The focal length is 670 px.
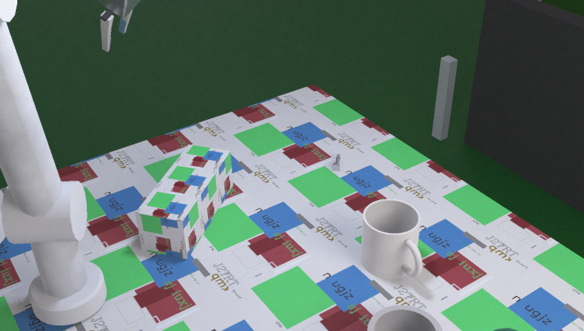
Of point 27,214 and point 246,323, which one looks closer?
point 27,214

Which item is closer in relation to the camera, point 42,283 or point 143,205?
point 42,283

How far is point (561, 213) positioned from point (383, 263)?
159.4cm

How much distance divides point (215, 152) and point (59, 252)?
0.334 metres

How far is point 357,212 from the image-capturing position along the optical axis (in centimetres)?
109.7

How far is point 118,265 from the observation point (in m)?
0.999

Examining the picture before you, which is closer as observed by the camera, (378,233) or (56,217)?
(56,217)

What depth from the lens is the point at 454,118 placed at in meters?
2.870

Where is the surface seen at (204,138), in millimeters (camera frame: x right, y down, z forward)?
(-169, -51, 1290)

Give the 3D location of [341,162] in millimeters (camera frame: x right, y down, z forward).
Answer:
(89, -6, 1217)

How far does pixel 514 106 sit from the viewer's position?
2.425 meters

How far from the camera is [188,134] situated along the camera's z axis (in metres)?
1.304

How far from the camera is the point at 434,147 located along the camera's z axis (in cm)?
268.9

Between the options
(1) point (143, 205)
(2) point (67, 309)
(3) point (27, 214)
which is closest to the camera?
(3) point (27, 214)

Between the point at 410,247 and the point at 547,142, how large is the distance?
1.619 m

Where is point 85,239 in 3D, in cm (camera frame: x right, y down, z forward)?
(-32.2, 11.6, 105.0)

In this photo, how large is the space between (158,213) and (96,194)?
21.7cm

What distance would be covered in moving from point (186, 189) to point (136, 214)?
8.7cm

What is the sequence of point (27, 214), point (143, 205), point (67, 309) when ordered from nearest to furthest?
point (27, 214), point (67, 309), point (143, 205)

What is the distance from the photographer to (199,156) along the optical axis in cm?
110.4

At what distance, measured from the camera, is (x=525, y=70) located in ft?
7.643

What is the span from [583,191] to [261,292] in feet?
5.567

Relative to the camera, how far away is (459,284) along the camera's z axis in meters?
0.957
